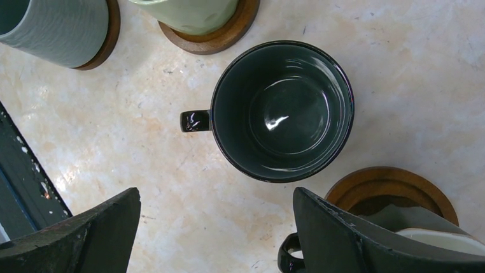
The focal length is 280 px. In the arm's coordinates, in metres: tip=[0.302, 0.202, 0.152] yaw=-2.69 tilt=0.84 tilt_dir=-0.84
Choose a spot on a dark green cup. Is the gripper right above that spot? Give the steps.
Dark green cup: at (278, 116)
Spot straight below the gripper: (258, 165)
Offset right in the picture ≈ 0.020 m
Offset up in the picture ≈ 0.048 m
Picture right, in the arm's axes = (cos(yaw), sin(yaw)) = (cos(-2.69), sin(-2.69)) = (-0.900, -0.436)
Picture up, in the arm's axes = (-sin(yaw), cos(yaw)) = (0.436, -0.900)
Move = offset right × picture right + offset up × picture up = 0.020 × (-0.900, -0.436) + 0.048 × (0.436, -0.900) = (0.003, -0.052) m
New position = tip + move = (0.302, 0.202) + (0.003, -0.052) = (0.305, 0.150) m
Length of the move = √(0.003² + (-0.052)²) = 0.052 m
Lined up (within 0.02 m)? 0.052 ≥ 0.02, so no
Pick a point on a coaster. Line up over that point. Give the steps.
Coaster: at (375, 186)
Spot straight below the gripper: (258, 165)
Offset right in the picture ≈ 0.105 m
Offset up in the picture ≈ -0.013 m
Picture right, in the arm's axes = (cos(yaw), sin(yaw)) = (cos(-2.69), sin(-2.69)) = (-0.900, -0.436)
Picture up, in the arm's axes = (-sin(yaw), cos(yaw)) = (0.436, -0.900)
Move = offset right × picture right + offset up × picture up = 0.105 × (-0.900, -0.436) + (-0.013) × (0.436, -0.900) = (-0.100, -0.034) m
New position = tip + move = (0.302, 0.202) + (-0.100, -0.034) = (0.202, 0.168) m
Length of the move = √((-0.100)² + (-0.034)²) = 0.106 m
Lined up already (within 0.02 m)? 0.106 ≥ 0.02, so no
